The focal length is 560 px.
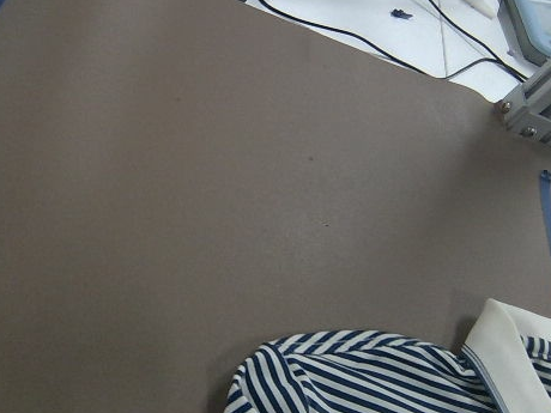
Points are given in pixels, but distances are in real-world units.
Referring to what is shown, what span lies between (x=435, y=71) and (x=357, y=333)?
456 mm

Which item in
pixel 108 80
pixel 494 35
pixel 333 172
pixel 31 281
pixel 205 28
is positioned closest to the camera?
pixel 31 281

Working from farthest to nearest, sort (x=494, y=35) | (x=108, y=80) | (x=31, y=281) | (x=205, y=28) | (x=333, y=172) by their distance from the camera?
(x=494, y=35) > (x=205, y=28) > (x=333, y=172) > (x=108, y=80) > (x=31, y=281)

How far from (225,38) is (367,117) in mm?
113

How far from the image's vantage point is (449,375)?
0.976 ft

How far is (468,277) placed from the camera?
355 millimetres

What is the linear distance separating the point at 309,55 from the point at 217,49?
0.241ft

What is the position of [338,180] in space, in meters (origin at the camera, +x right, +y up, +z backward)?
(0.039, 0.017, -0.355)

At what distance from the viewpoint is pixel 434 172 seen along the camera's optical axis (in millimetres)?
395

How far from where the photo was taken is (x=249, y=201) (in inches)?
12.57

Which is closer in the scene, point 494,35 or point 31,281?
point 31,281

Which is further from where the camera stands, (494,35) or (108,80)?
(494,35)

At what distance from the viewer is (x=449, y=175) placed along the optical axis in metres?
0.399

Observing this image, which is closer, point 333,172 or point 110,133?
point 110,133

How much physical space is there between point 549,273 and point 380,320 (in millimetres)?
146

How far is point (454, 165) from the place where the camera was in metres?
0.407

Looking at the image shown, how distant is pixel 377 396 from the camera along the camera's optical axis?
0.274m

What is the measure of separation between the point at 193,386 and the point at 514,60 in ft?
2.165

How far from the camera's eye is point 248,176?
328 mm

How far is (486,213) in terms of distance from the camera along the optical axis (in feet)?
1.291

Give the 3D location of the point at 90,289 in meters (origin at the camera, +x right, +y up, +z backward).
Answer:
(-0.086, -0.039, -0.255)

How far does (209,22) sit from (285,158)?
0.389 ft

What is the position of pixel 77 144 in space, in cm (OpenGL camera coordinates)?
(-10.6, 3.4, -29.3)
